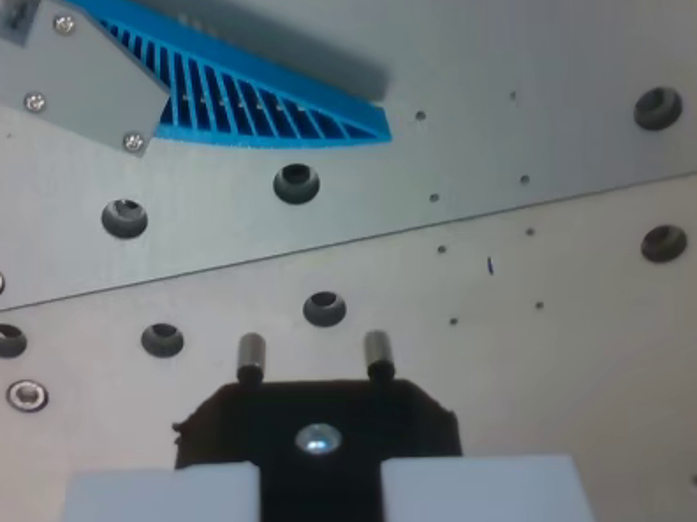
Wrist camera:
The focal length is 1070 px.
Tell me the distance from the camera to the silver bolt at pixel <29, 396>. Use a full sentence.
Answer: The photo places the silver bolt at pixel <29, 396> at a depth of 46.7 cm.
